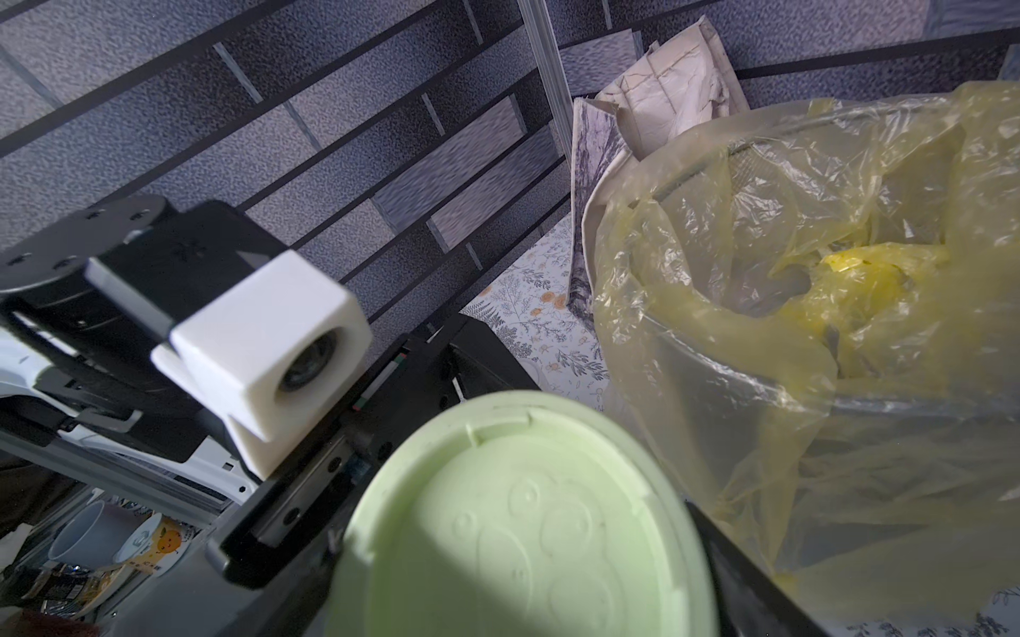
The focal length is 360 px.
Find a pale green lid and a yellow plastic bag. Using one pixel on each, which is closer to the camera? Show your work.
Pale green lid: pixel (522, 527), depth ≈ 8.3 cm
Yellow plastic bag: pixel (809, 242), depth ≈ 26.1 cm
Compare the depths: 8.3 < 26.1
Closer to the camera: pale green lid
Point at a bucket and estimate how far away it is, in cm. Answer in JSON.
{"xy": [93, 536], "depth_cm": 61.0}
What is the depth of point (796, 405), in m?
0.146
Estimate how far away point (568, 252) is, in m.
0.765
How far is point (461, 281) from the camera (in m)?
0.828
